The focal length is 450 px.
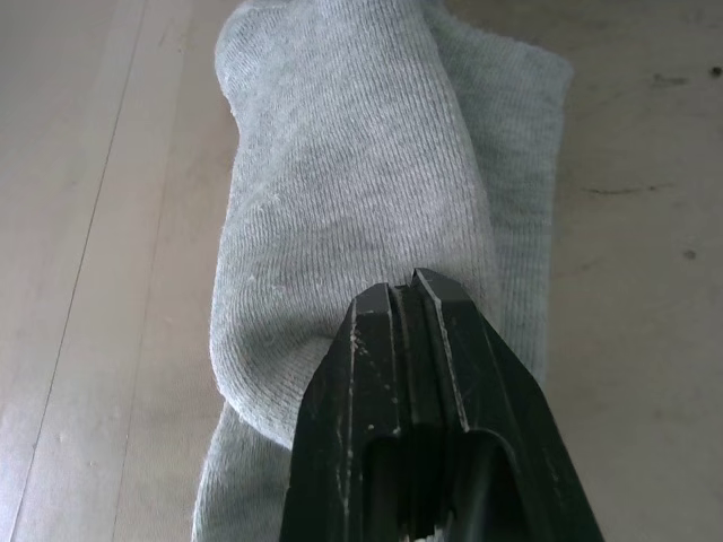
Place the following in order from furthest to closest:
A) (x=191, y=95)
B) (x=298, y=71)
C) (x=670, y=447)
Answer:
(x=191, y=95) > (x=298, y=71) > (x=670, y=447)

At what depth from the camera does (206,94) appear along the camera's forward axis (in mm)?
180

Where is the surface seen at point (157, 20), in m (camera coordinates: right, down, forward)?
(-0.097, -0.117, 0.207)

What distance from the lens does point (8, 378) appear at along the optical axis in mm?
174

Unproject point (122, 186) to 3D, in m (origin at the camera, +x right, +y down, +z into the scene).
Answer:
(-0.099, -0.033, 0.181)

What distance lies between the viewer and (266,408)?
0.092 metres

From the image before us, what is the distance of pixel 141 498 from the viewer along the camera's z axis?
0.137 metres

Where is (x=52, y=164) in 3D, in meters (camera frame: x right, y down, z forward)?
(-0.140, -0.047, 0.197)

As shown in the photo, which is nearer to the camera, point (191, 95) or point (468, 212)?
point (468, 212)

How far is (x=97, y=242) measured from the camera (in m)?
0.178

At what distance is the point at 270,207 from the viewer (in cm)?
11.4

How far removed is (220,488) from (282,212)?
6.6 cm

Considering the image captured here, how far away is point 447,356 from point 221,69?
14.5 cm

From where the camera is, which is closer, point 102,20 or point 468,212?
point 468,212

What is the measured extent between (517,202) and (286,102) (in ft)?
0.242

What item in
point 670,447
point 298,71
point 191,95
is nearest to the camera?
point 670,447

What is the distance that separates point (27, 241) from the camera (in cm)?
19.0

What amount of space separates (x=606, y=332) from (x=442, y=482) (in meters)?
0.061

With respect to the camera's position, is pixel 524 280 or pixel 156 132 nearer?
pixel 524 280

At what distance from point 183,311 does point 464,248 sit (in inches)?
4.01

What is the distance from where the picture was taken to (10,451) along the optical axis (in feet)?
0.533

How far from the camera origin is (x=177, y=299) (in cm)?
15.5

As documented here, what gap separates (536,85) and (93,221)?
0.568 feet
